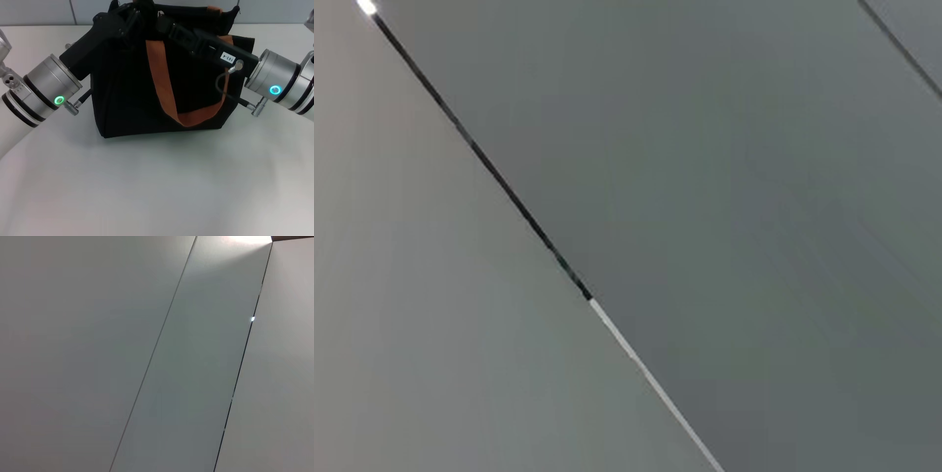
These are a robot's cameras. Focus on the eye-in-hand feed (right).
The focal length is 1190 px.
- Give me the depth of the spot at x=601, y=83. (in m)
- 0.721 m
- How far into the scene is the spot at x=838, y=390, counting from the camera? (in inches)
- 26.3 in
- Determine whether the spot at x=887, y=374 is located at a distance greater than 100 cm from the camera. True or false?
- false
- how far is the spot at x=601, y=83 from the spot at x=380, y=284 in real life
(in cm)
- 23.5 cm
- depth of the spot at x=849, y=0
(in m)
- 0.525 m
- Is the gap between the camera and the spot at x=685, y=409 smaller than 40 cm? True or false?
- false
